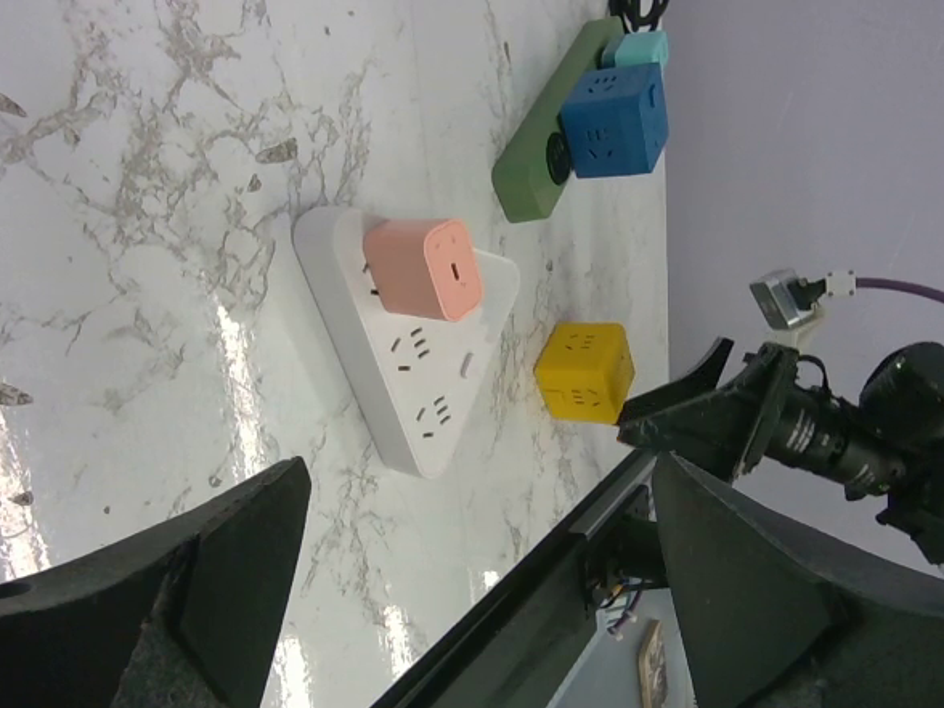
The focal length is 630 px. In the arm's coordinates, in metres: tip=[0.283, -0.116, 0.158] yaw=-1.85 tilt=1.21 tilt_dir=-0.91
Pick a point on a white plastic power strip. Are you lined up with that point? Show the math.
White plastic power strip: pixel (416, 370)
Going straight down, the gripper lands at: (137, 434)
Error right in the image ≈ 0.128 m
Error up in the image ≈ 0.023 m
Image right, in the arm's axes = (cos(yaw), sin(yaw)) = (cos(-1.85), sin(-1.85)) = (-0.276, -0.961)
Image up, in the arm's axes = (-sin(yaw), cos(yaw)) = (0.961, -0.276)
Move = error right · image right + error up · image up = 0.128 · (-0.276, -0.961) + 0.023 · (0.961, -0.276) = (-0.013, -0.129) m
Goal = tip + move = (0.283, -0.116) + (-0.013, -0.129) = (0.270, -0.245) m
Length of the move = √((-0.013)² + (-0.129)²) = 0.130 m
Lined up (within 0.02 m)? 0.130 ≥ 0.02, so no
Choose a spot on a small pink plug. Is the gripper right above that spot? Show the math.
Small pink plug: pixel (423, 265)
Going straight down, the gripper lands at: (137, 434)
Error right in the image ≈ 0.084 m
Error up in the image ≈ 0.067 m
Image right, in the arm's axes = (cos(yaw), sin(yaw)) = (cos(-1.85), sin(-1.85)) = (-0.276, -0.961)
Image up, in the arm's axes = (-sin(yaw), cos(yaw)) = (0.961, -0.276)
Move = error right · image right + error up · image up = 0.084 · (-0.276, -0.961) + 0.067 · (0.961, -0.276) = (0.041, -0.099) m
Goal = tip + move = (0.283, -0.116) + (0.041, -0.099) = (0.324, -0.215) m
Length of the move = √(0.041² + (-0.099)²) = 0.107 m
Lined up (within 0.02 m)? 0.107 ≥ 0.02, so no
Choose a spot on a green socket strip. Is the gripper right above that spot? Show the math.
Green socket strip: pixel (533, 164)
Going straight down, the gripper lands at: (137, 434)
Error right in the image ≈ 0.261 m
Error up in the image ≈ 0.164 m
Image right, in the arm's axes = (cos(yaw), sin(yaw)) = (cos(-1.85), sin(-1.85)) = (-0.276, -0.961)
Image up, in the arm's axes = (-sin(yaw), cos(yaw)) = (0.961, -0.276)
Move = error right · image right + error up · image up = 0.261 · (-0.276, -0.961) + 0.164 · (0.961, -0.276) = (0.086, -0.296) m
Goal = tip + move = (0.283, -0.116) + (0.086, -0.296) = (0.369, -0.412) m
Length of the move = √(0.086² + (-0.296)²) = 0.308 m
Lined up (within 0.02 m)? 0.308 ≥ 0.02, so no
